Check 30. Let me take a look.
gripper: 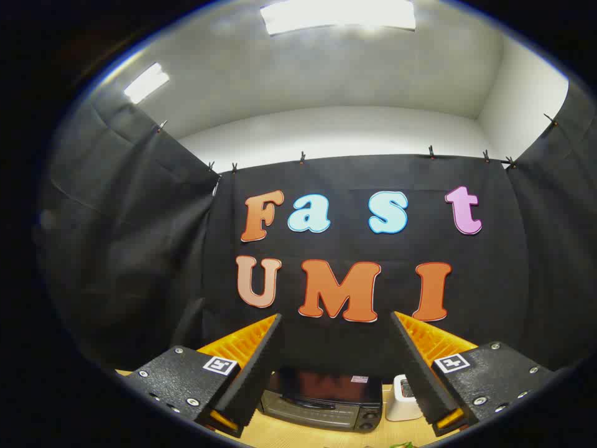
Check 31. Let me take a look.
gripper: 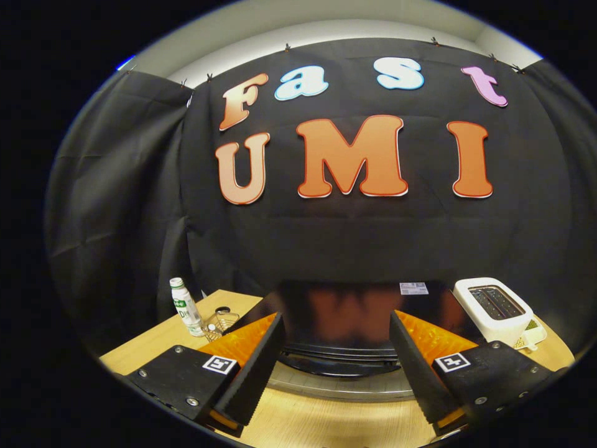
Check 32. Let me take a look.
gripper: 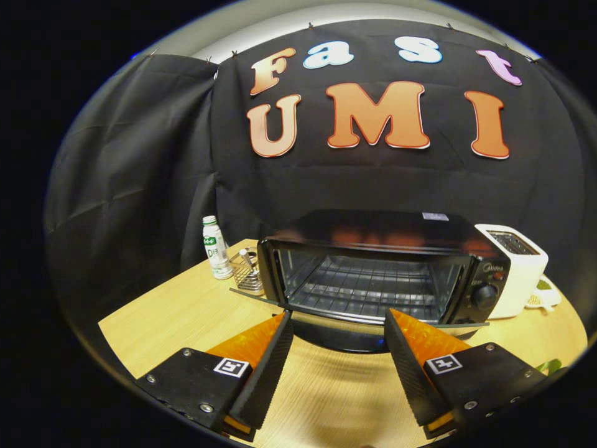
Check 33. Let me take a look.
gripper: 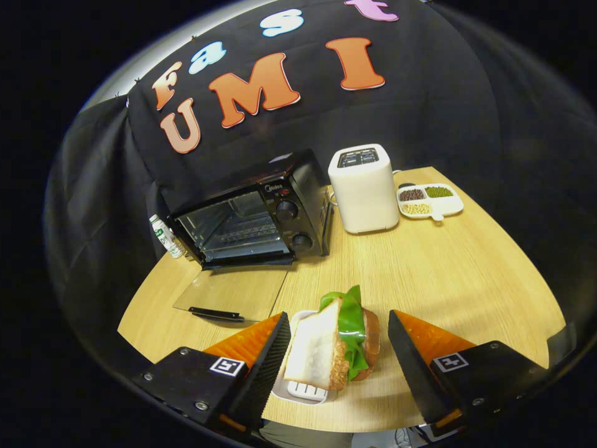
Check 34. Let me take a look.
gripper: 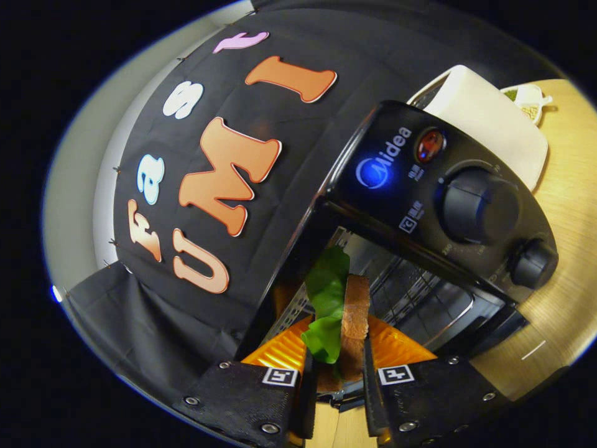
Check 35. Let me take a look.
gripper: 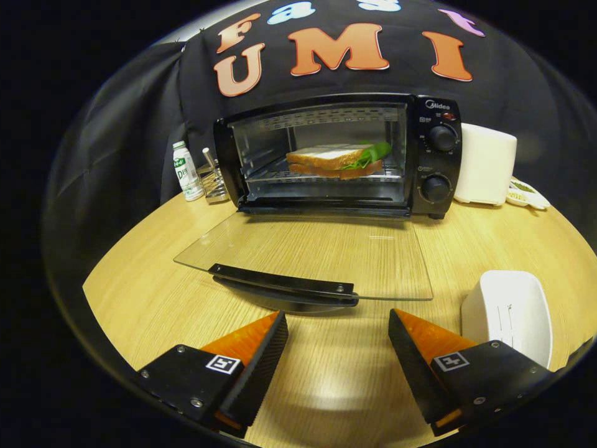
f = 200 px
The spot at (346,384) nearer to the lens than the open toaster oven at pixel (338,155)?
yes
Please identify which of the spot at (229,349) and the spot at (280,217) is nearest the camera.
spot at (229,349)
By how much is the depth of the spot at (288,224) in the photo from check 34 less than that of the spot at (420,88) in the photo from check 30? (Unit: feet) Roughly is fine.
3
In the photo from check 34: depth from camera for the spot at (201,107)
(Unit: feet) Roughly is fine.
2
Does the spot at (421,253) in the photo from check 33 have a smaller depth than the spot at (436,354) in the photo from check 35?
no
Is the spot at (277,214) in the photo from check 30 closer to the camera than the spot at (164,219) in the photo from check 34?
no
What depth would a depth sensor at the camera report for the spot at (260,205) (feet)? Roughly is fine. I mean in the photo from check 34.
2
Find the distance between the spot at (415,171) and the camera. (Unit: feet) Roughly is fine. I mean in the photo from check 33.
2
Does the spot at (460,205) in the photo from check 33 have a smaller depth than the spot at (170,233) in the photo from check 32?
yes
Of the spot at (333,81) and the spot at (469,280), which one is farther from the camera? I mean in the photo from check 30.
spot at (333,81)
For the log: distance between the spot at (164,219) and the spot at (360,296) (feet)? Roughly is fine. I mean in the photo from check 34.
3
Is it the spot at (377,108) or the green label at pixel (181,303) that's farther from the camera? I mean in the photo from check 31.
spot at (377,108)
